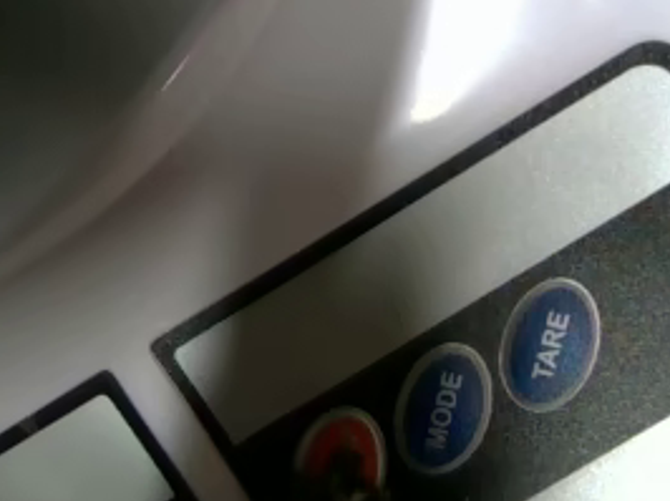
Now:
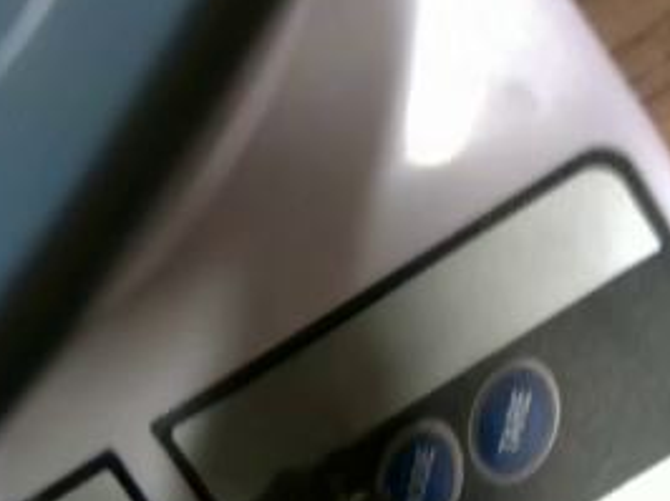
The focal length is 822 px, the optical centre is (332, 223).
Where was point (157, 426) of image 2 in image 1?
[158, 346]
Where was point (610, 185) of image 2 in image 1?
[665, 84]
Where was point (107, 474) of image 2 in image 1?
[103, 397]
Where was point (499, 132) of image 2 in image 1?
[540, 23]
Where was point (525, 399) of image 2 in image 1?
[562, 319]
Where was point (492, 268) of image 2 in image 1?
[529, 176]
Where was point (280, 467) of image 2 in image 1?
[293, 391]
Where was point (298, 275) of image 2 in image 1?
[314, 180]
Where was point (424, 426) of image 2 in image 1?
[450, 350]
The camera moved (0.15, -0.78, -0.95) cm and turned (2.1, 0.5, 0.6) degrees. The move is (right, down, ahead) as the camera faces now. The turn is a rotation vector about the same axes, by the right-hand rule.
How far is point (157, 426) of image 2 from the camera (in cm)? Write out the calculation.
In image 1: (158, 346)
Lens distortion: small
Corrected for the turn = (158, 346) rotated by (-2.1, -0.5, -0.6) degrees = (151, 379)
Shift in y = 379 - 426 = -47 px
Pixels from centre = 379 - 223 = 156 px
Depth = (focal length * move down - pixels from centre * move ahead) / shift = (822 * (-0.78) - 156 * (-0.95)) / (-47) = (-641.16 - (-148.2)) / (-47) = -492.96 / (-47) = 10.5 cm
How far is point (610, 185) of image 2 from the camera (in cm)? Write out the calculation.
In image 1: (665, 84)
Lens distortion: small
Corrected for the turn = (665, 84) rotated by (-2.1, -0.5, -0.6) degrees = (654, 112)
Shift in y = 112 - 185 = -73 px
Pixels from centre = 112 - 223 = -111 px
Depth = (focal length * move down - pixels from centre * move ahead) / shift = (822 * (-0.78) - (-111) * (-0.95)) / (-73) = (-641.16 - 105.45) / (-73) = -746.61 / (-73) = 10.2 cm
